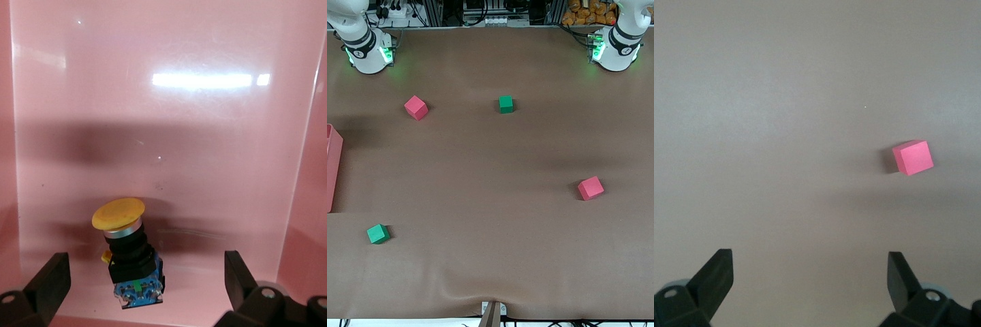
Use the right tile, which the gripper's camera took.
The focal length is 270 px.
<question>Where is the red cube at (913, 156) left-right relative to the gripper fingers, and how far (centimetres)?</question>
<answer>19.3 centimetres to the right.</answer>
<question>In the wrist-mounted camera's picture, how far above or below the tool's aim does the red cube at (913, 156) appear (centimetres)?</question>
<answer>4.7 centimetres up.</answer>
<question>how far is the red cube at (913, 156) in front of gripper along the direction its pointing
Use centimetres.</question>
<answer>40.3 centimetres.</answer>
